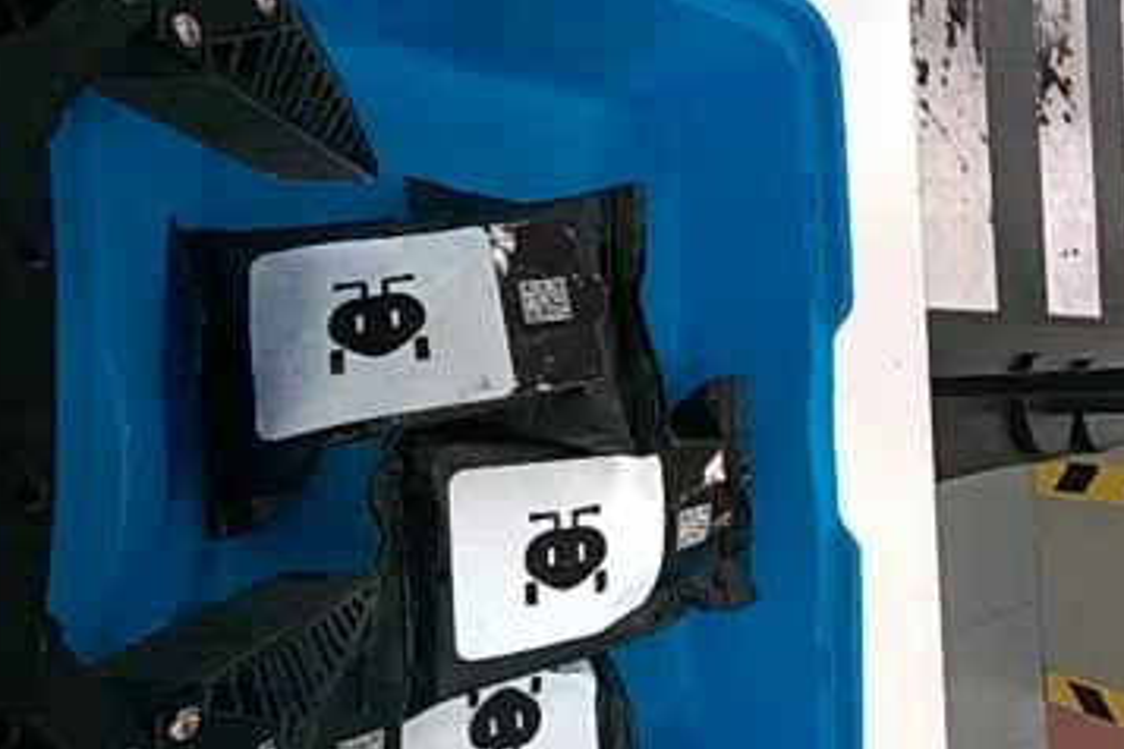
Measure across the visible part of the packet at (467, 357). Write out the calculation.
True size ≈ 11.1 cm
Edge pixels: (200, 384), (614, 343)
Size in pixels = sqrt((614 - 200)^2 + (384 - 343)^2) = 416 px
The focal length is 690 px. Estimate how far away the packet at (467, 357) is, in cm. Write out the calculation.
Depth = focal length * true size / size in pixels = 690 * 11.1 / 416 = 18.4 cm
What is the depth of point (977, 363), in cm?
187.8
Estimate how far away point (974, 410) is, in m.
1.863
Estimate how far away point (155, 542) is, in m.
0.161
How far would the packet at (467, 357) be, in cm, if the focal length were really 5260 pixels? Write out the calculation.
Depth = focal length * true size / size in pixels = 5260 * 11.1 / 416 = 140.4 cm
